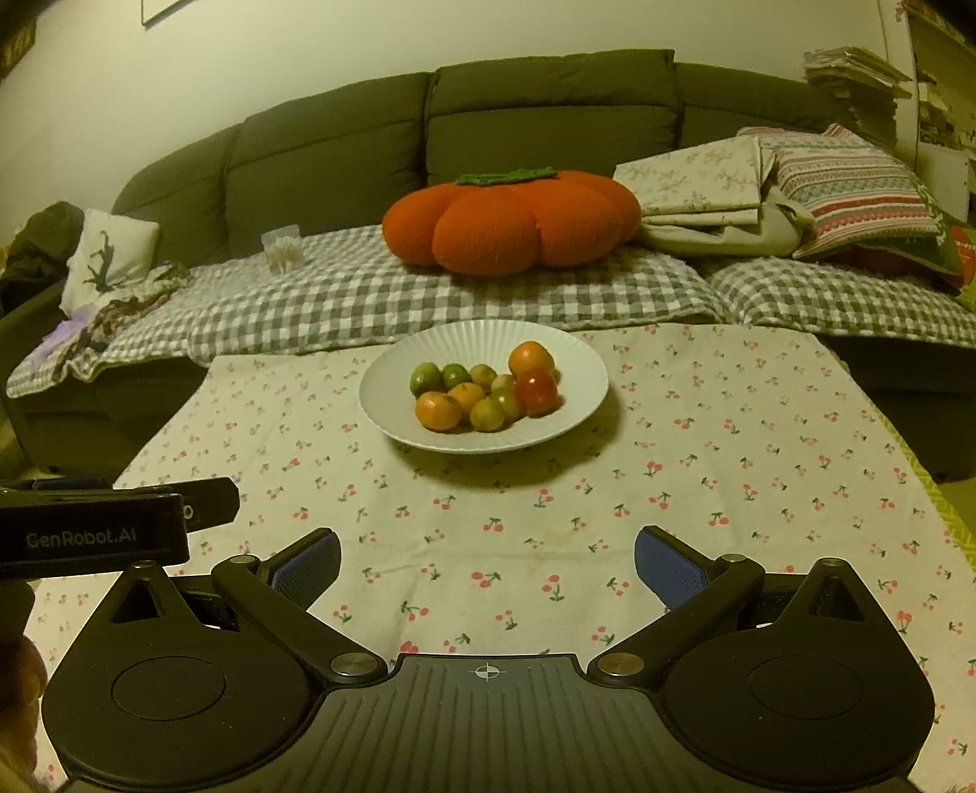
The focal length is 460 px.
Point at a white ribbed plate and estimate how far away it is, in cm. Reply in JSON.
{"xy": [469, 342], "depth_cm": 45.7}
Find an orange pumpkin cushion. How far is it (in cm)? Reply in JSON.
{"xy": [493, 224], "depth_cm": 48.6}
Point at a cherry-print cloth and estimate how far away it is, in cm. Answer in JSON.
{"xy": [737, 438], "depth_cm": 33.6}
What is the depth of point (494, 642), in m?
0.226
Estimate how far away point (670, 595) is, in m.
0.104
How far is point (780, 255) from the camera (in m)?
0.556
